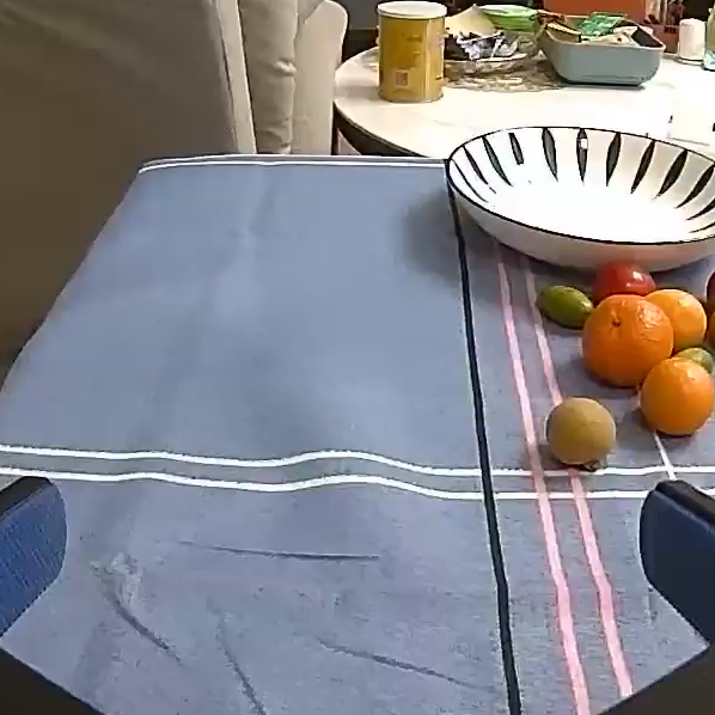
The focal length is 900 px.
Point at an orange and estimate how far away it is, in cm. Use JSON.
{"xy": [623, 337], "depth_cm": 36.7}
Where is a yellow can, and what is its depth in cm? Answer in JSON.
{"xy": [410, 25], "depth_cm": 107.2}
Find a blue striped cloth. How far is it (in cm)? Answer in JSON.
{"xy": [244, 397], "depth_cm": 37.4}
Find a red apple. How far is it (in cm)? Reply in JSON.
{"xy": [630, 273], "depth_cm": 42.1}
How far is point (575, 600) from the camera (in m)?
0.272
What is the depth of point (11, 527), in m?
0.114
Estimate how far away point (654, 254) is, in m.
0.433
